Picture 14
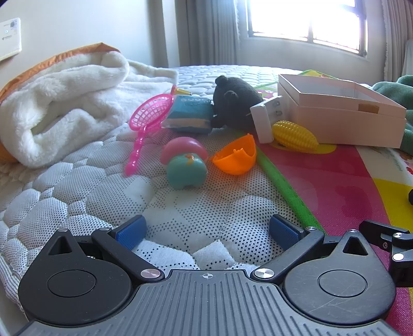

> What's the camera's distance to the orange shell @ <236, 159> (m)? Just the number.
0.179
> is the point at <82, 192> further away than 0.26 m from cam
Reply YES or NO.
NO
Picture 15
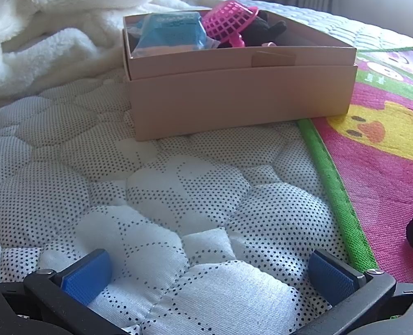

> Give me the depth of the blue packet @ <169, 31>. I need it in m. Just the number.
0.276
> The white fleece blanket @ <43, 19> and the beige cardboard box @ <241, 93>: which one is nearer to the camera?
beige cardboard box
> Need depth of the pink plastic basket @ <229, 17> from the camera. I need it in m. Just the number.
0.317
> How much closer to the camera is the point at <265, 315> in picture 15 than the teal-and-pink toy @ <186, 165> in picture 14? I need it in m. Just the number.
0.058
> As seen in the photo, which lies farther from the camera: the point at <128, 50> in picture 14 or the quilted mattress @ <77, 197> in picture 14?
point at <128, 50> in picture 14
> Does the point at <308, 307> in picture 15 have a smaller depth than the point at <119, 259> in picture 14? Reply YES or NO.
NO
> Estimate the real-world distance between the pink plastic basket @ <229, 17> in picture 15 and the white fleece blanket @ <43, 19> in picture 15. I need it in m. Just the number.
0.232
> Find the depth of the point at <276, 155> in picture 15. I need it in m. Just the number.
0.225
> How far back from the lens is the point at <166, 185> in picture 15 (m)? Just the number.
0.189
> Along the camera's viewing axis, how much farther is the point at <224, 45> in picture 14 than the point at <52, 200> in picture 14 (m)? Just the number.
1.500
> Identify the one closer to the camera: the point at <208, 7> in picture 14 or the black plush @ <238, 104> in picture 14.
black plush @ <238, 104> in picture 14
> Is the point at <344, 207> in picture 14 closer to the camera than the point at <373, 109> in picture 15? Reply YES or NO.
YES
